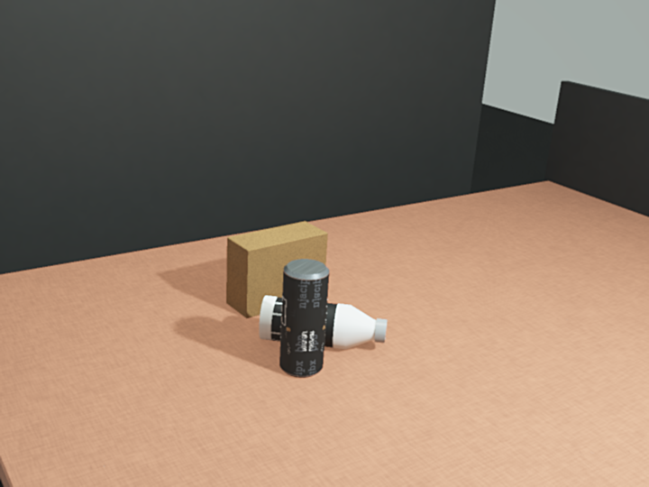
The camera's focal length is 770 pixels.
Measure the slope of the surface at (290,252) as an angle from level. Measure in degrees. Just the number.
90
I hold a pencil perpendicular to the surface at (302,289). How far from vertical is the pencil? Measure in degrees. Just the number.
90
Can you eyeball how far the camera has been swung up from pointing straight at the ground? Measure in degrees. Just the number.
68
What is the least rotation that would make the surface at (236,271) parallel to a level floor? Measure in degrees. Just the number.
90
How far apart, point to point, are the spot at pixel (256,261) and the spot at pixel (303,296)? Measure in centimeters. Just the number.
16.9
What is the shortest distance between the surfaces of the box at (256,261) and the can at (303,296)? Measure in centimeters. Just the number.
11.6
